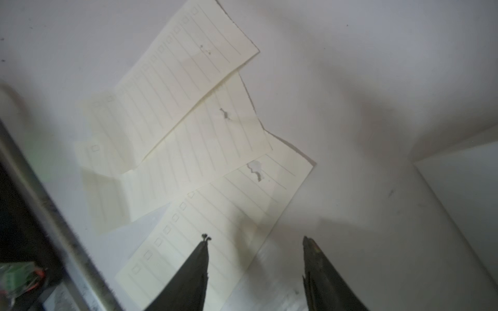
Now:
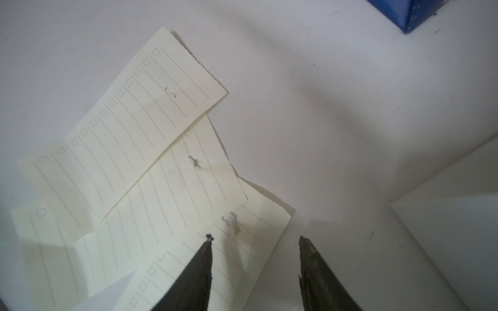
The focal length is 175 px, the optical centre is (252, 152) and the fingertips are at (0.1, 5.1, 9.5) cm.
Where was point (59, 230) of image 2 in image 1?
[108, 164]
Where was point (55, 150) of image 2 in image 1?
[106, 98]
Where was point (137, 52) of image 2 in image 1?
[177, 12]
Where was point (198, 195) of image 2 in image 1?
[226, 143]
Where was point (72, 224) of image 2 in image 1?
[119, 160]
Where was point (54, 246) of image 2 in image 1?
[104, 176]
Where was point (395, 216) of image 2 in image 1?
[419, 174]
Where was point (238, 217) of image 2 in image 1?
[262, 165]
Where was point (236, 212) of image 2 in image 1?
[261, 160]
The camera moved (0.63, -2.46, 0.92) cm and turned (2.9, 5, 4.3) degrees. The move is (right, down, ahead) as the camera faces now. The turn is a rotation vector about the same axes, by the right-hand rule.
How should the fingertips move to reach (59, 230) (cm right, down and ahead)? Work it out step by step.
Same point in image 1: (108, 164)
Lens distortion: small, but non-square pixels can throw off triangulation
Depth: about 12.1 cm
Right of the camera: about -13.5 cm
Down from the camera: about 5.1 cm
From the fingertips = (right, down, depth) - fingertips = (-13.5, 5.1, 12.1) - (0.1, 5.1, 9.5) = (-13.6, 0.0, 2.6) cm
If I closed now, would that point be between the fingertips? no
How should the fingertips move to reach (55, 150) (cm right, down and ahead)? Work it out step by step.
Same point in image 1: (106, 98)
Lens distortion: small, but non-square pixels can throw off triangulation
Depth: about 13.2 cm
Right of the camera = (x - centre x) * depth / focal length = (55 - 252) * 13.2 / 175 = -14.9 cm
Down from the camera = (y - centre y) * depth / focal length = (150 - 152) * 13.2 / 175 = -0.2 cm
From the fingertips = (right, down, depth) - fingertips = (-14.9, -0.2, 13.2) - (0.1, 5.1, 9.5) = (-15.0, -5.3, 3.7) cm
If I closed now, would that point be between the fingertips? no
